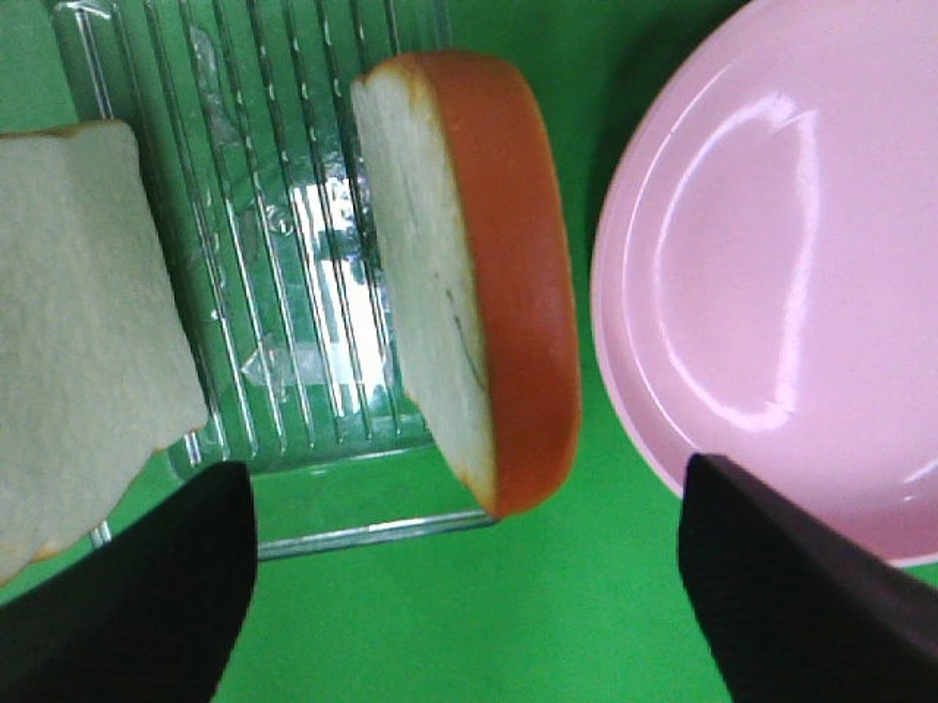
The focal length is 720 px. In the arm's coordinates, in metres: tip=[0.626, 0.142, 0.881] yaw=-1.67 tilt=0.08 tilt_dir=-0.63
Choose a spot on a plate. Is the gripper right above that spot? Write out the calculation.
Plate: pixel (767, 255)
Where the gripper would land: (456, 425)
Offset right in the picture ≈ 0.115 m
Offset up in the picture ≈ 0.014 m
Picture right, in the arm's axes = (cos(yaw), sin(yaw)) = (cos(-1.67), sin(-1.67)) = (-0.099, -0.995)
Picture up, in the arm's axes = (-sin(yaw), cos(yaw)) = (0.995, -0.099)
Move = offset right × picture right + offset up × picture up = 0.115 × (-0.099, -0.995) + 0.014 × (0.995, -0.099) = (0.003, -0.116) m
New position = tip + move = (0.626, 0.142) + (0.003, -0.116) = (0.629, 0.026) m
Distance to move = √(0.003² + (-0.116)²) = 0.116 m
Lined up (within 0.02 m)? 0.116 ≥ 0.02, so no
